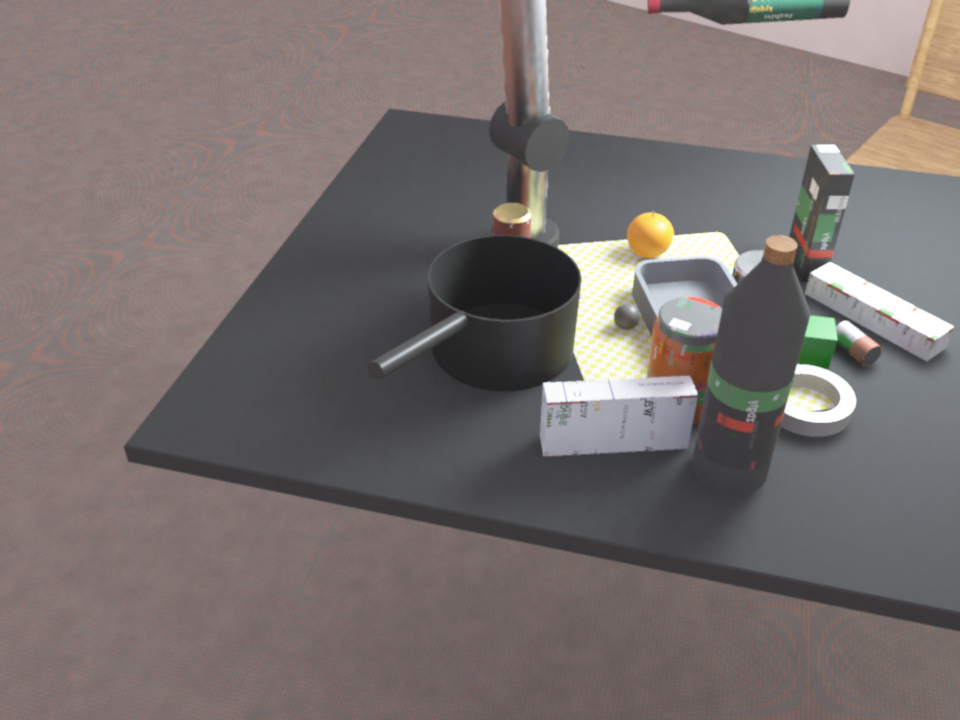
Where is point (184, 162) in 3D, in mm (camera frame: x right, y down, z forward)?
(-1062, -710, 3530)

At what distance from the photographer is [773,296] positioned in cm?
97.7

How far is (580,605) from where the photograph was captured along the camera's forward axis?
2028 millimetres

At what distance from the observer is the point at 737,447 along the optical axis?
42.68 inches

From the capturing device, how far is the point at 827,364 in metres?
1.304

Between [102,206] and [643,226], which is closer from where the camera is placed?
[643,226]

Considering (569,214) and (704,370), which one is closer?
(704,370)

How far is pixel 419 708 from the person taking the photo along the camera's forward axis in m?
1.842

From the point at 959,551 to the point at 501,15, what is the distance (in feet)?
2.794

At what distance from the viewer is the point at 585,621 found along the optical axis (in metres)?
1.997

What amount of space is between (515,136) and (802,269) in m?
0.475

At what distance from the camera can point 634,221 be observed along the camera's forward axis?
4.906 ft

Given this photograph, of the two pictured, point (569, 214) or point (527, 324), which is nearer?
point (527, 324)

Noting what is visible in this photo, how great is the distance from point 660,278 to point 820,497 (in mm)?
446

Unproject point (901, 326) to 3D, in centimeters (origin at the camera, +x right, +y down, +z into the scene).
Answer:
(57.2, -4.5, 133.2)

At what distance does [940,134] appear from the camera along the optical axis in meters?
2.709

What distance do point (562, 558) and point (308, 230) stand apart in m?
0.956
